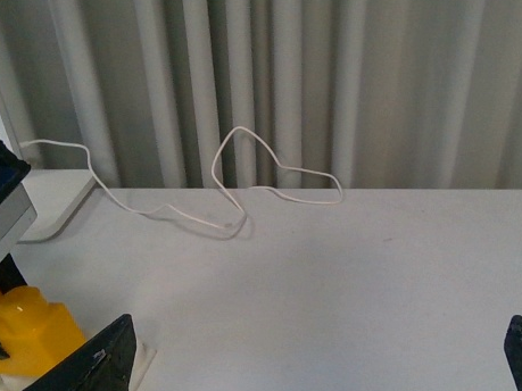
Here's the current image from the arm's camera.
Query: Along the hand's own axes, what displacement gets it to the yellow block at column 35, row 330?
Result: Left: 153 millimetres, down: 122 millimetres, forward: 128 millimetres
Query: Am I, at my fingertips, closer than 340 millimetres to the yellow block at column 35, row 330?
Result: Yes
